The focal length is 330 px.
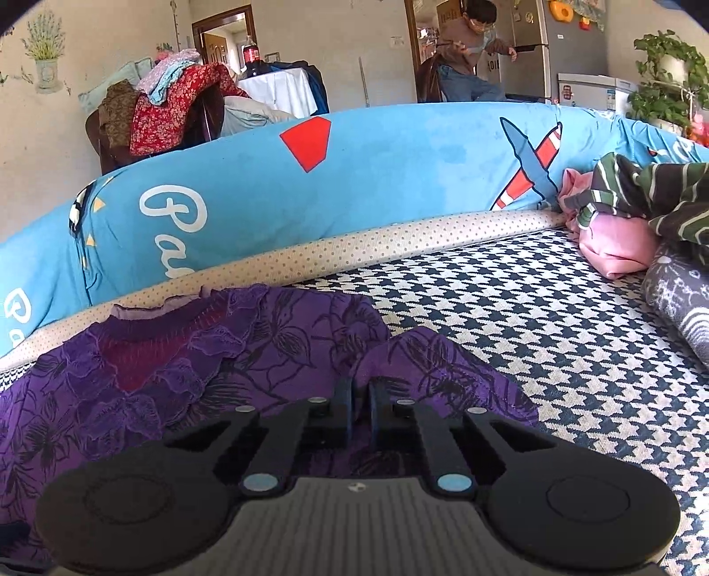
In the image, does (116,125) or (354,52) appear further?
(354,52)

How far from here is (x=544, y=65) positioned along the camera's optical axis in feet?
4.459

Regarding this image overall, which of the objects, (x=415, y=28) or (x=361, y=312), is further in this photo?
(x=415, y=28)

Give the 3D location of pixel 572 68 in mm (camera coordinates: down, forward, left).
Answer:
(-1513, 1335, -1371)

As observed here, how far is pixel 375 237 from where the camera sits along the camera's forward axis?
0.368 meters

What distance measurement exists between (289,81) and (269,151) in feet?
4.458

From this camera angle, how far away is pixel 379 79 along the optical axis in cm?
320.3

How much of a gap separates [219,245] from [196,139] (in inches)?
39.90

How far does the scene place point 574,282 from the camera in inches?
11.55

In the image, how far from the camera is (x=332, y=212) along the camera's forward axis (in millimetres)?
370

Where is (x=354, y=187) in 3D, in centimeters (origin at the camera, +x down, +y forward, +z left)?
(-13.9, 36.6, 0.2)

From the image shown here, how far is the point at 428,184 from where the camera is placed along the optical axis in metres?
0.380

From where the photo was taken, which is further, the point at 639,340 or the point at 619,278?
the point at 619,278

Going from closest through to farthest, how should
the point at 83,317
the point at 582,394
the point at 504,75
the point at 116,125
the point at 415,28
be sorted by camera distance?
the point at 582,394 → the point at 83,317 → the point at 116,125 → the point at 504,75 → the point at 415,28

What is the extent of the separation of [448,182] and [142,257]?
39.2cm

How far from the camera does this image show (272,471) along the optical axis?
0.196ft

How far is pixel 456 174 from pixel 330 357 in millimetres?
286

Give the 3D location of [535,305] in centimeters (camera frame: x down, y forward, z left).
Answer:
(-0.2, 27.8, -16.8)

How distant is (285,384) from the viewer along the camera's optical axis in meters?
0.237

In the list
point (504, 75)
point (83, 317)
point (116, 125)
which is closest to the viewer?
point (83, 317)

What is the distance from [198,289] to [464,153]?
1.191ft

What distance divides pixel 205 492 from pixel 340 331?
217mm

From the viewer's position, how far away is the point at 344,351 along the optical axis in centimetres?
25.0
